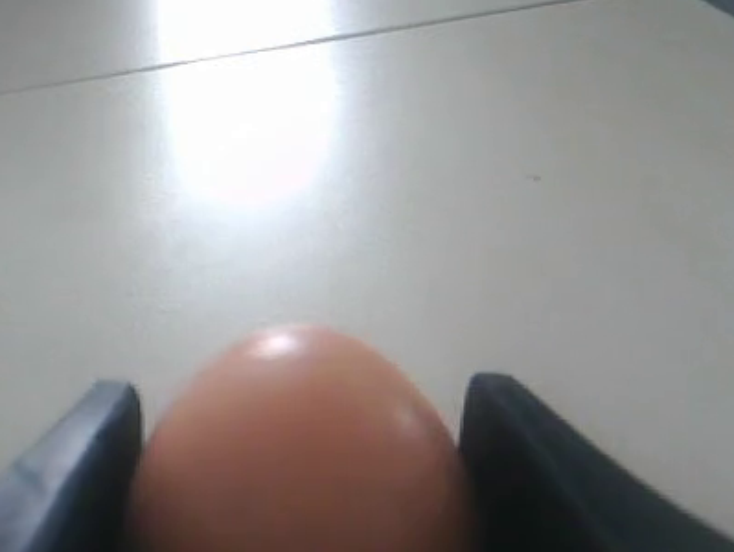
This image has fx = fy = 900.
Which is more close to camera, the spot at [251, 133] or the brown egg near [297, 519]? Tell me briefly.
Looks like the brown egg near [297, 519].
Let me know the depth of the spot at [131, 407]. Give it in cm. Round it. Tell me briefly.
Around 11 cm.
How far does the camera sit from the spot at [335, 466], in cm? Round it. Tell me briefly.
Roughly 10 cm.
